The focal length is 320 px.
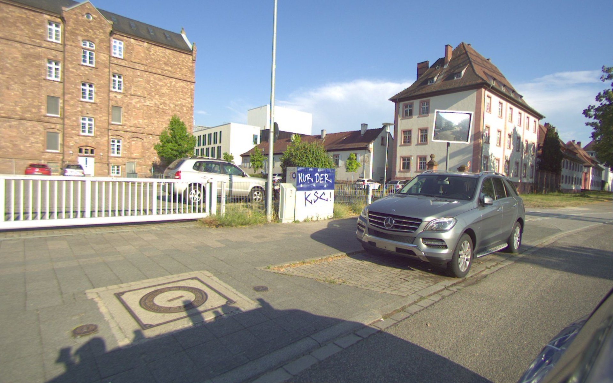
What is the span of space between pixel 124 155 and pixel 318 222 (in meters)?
37.7

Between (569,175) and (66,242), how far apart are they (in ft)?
268

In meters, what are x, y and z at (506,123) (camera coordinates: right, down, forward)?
(24.82, -7.50, 38.53)

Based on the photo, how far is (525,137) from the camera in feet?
143

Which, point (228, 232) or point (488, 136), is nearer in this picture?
point (228, 232)

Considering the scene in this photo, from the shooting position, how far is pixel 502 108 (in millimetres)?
37816

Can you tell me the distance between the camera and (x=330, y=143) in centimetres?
5248

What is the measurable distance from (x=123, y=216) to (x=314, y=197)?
17.7ft

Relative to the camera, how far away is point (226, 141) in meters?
79.8

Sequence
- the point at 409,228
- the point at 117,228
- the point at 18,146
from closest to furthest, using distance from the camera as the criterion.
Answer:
1. the point at 409,228
2. the point at 117,228
3. the point at 18,146

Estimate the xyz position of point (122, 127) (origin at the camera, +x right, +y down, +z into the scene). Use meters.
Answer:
(-22.16, -7.15, 39.03)

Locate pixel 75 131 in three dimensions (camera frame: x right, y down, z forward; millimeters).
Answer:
(-25447, -6082, 35611)

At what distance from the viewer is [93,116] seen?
36.6 m

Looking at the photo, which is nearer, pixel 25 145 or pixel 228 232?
pixel 228 232

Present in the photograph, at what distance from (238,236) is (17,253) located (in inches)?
143

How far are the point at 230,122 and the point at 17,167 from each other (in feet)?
159

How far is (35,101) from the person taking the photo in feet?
111

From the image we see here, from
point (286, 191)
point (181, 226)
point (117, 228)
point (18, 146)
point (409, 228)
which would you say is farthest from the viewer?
point (18, 146)

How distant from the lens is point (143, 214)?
8.81m

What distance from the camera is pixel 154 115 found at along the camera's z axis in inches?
1624

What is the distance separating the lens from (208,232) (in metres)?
7.31

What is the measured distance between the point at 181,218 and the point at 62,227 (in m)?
2.45

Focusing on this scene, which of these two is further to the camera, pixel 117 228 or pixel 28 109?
pixel 28 109
